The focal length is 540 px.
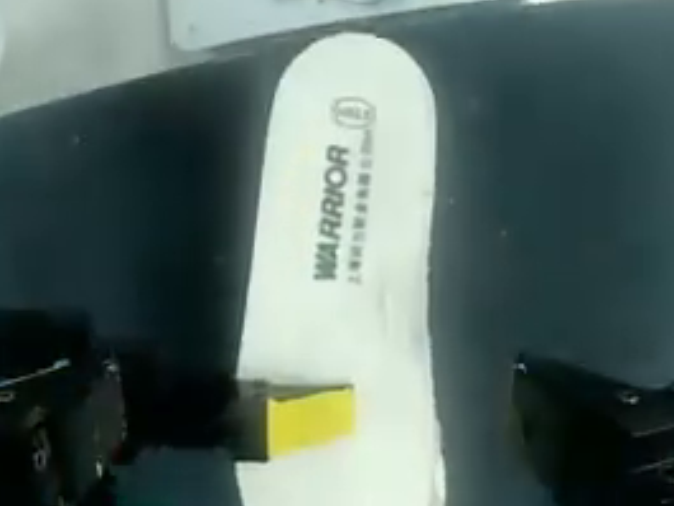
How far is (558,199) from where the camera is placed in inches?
14.52

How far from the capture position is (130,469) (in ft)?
1.414

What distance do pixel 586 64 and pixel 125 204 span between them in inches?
15.09

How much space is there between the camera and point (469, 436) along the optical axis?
38.5cm

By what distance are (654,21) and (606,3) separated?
4.4cm

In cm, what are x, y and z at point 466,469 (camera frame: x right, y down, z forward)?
(10.1, 17.0, 38.7)

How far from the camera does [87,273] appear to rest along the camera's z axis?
42.8 centimetres

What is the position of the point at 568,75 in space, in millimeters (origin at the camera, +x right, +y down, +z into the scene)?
(176, -126, 362)

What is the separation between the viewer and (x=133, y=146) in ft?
1.369

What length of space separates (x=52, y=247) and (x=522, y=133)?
40.2cm

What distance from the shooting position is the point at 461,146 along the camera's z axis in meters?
0.376

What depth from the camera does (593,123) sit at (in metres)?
0.361

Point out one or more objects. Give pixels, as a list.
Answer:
- insole [347,240]

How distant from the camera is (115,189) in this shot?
421 mm

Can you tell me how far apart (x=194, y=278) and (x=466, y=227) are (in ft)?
0.687
